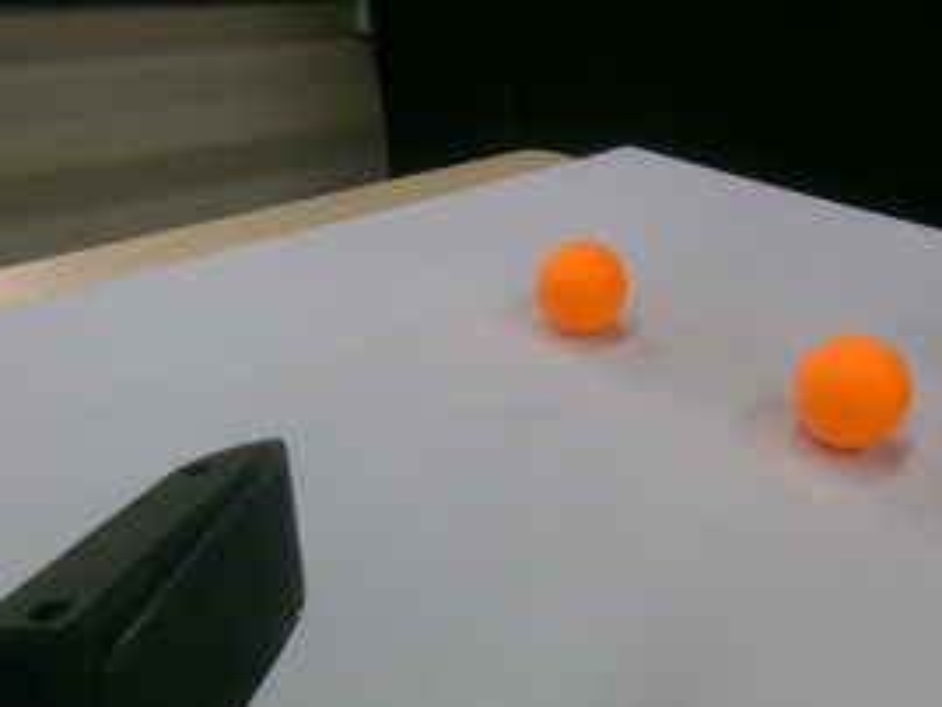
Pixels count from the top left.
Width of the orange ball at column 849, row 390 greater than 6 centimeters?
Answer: no
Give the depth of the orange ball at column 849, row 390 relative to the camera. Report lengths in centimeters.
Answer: roughly 25.5 centimeters
